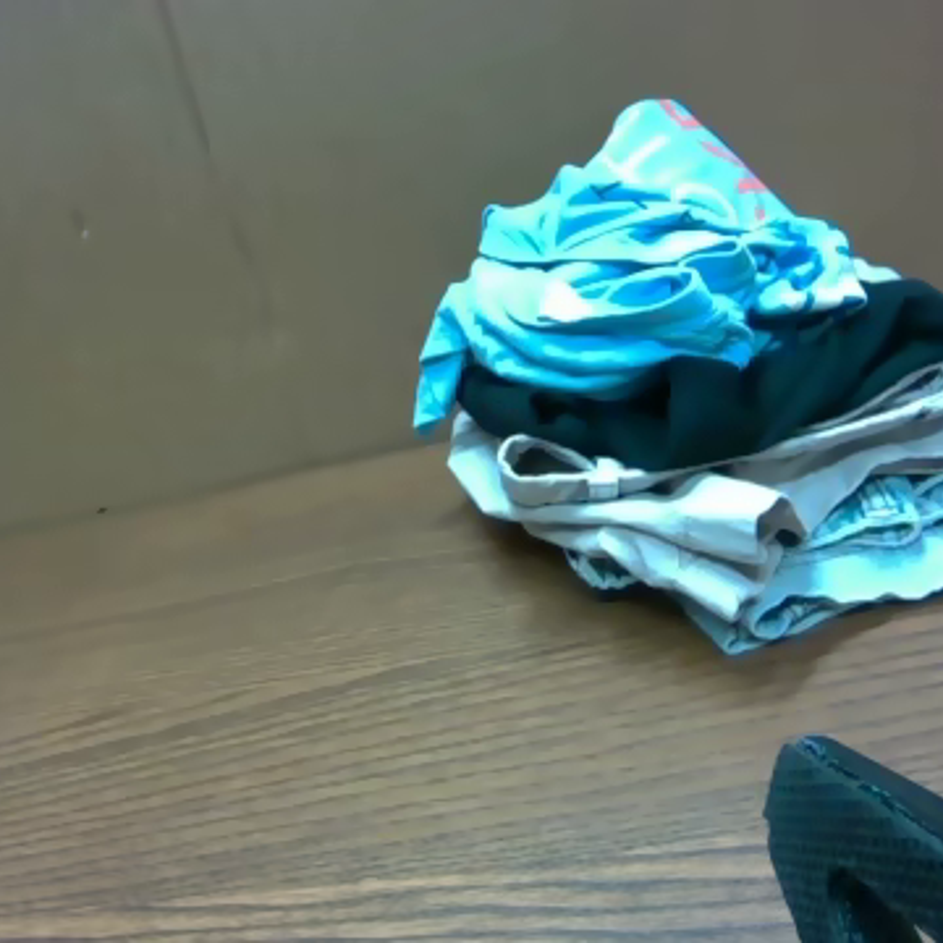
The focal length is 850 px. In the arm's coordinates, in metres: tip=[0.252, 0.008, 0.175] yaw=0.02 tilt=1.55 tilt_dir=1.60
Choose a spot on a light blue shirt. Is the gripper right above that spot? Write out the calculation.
Light blue shirt: pixel (629, 271)
Spot straight below the gripper: below the image
Gap right in the image ≈ 0.109 m
Gap up in the image ≈ 0.323 m
Image right, in the arm's axes = (cos(yaw), sin(yaw)) = (cos(0.02), sin(0.02)) = (1.000, 0.020)
Image up, in the arm's axes = (-sin(yaw), cos(yaw)) = (-0.020, 1.000)
Move = gap right × image right + gap up × image up = 0.109 × (1.000, 0.020) + 0.323 × (-0.020, 1.000) = (0.103, 0.325) m
New position = tip + move = (0.252, 0.008) + (0.103, 0.325) = (0.355, 0.333) m
Length of the move = √(0.103² + 0.325²) = 0.341 m
Lined up (within 0.02 m)? 0.341 ≥ 0.02, so no
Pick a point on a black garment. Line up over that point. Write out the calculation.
Black garment: pixel (711, 409)
Spot straight below the gripper: below the image
Gap right in the image ≈ 0.117 m
Gap up in the image ≈ 0.249 m
Image right, in the arm's axes = (cos(yaw), sin(yaw)) = (cos(0.02), sin(0.02)) = (1.000, 0.020)
Image up, in the arm's axes = (-sin(yaw), cos(yaw)) = (-0.020, 1.000)
Move = gap right × image right + gap up × image up = 0.117 × (1.000, 0.020) + 0.249 × (-0.020, 1.000) = (0.112, 0.251) m
New position = tip + move = (0.252, 0.008) + (0.112, 0.251) = (0.364, 0.259) m
Length of the move = √(0.112² + 0.251²) = 0.275 m
Already lined up (within 0.02 m)? 0.275 ≥ 0.02, so no
